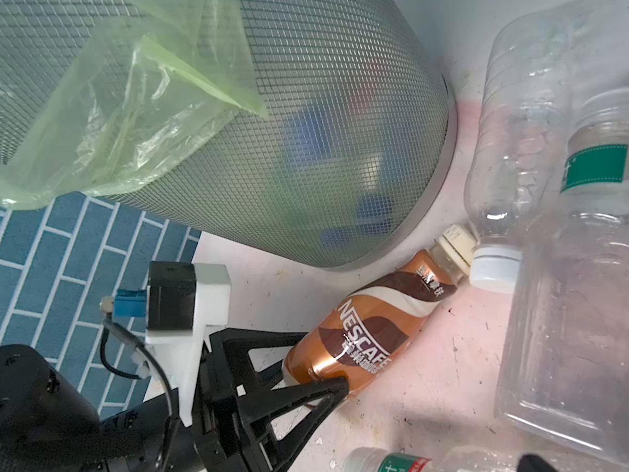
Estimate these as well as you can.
### Depth reading at the pale green liner at (157,102), in mm? A rough figure will do. Number only.
168

### how far is it pixel (597,449) to the pale green liner at (157,102)
(Unit: mm) A rough figure will do. Number only.
235

### Distance of pixel (53,87) from the lens, in mm? A rough figure will do. Number only.
159

### What is the depth value of pixel (408,334), in mm? A rough figure will do. Number only.
235

### Depth of pixel (348,236) from the viewer, in mm? A rough figure will do. Number only.
290

### Distance from pixel (628,22) to pixel (408,334), in mm? A rough figure will do. Number only.
238

### What's the length of the vector from pixel (348,236) to pixel (148,469), in mm? A rough figure will do. Number only.
223

